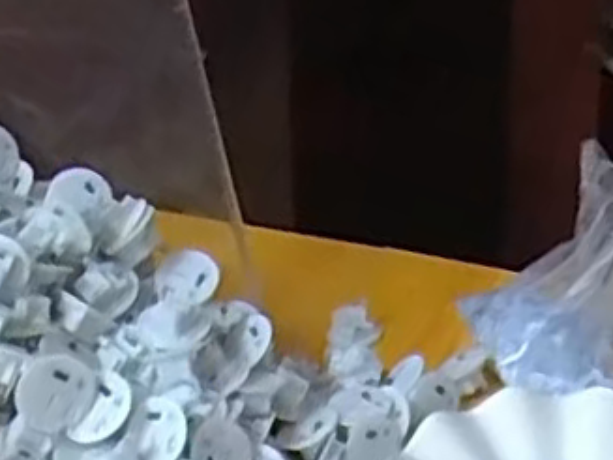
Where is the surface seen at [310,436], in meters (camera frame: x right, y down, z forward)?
(0.002, 0.104, 0.563)

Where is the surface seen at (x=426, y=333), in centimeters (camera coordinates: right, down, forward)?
(9.2, 7.8, 83.2)

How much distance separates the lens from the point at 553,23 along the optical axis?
4.219 feet

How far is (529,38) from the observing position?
4.404 feet

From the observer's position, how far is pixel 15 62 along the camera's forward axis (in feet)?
3.103

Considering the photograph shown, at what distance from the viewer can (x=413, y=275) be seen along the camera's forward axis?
31.33 inches

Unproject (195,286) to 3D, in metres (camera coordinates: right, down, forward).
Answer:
(-0.058, 0.029, 0.583)

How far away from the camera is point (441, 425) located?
0.557 metres

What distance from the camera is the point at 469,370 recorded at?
2.025ft

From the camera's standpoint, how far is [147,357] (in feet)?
1.752

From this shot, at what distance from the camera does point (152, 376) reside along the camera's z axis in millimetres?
522

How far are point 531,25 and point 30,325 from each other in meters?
0.936

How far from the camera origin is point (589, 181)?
2.159 feet

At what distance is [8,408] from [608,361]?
1.057ft
